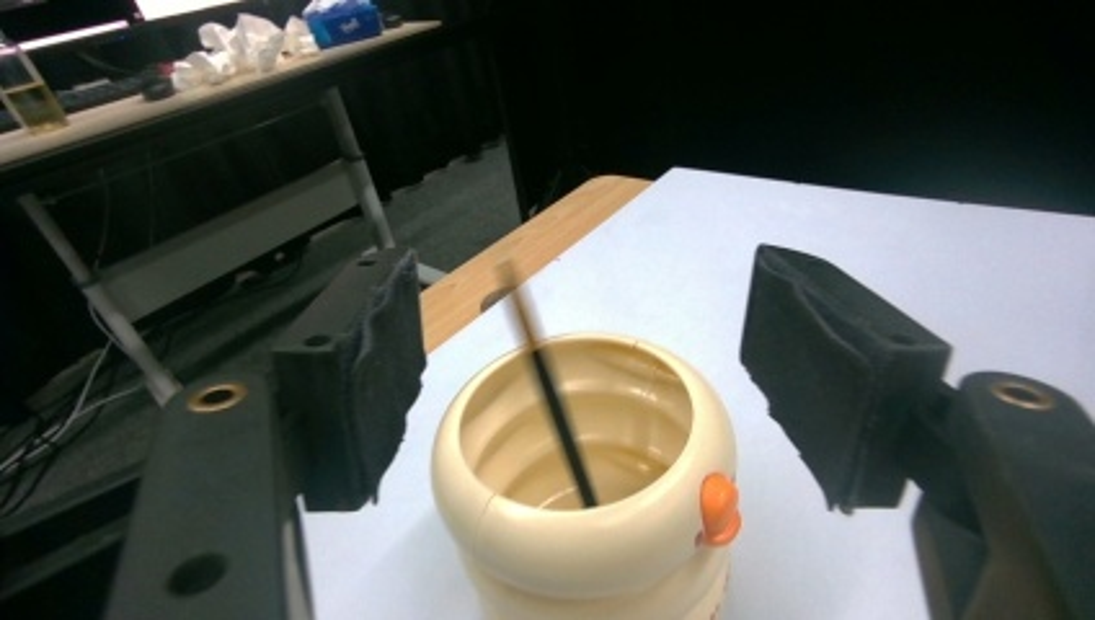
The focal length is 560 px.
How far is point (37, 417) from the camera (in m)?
1.57
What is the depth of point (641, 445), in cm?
23.7
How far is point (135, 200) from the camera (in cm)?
141.8
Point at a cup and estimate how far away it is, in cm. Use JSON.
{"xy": [626, 559], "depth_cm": 15.8}
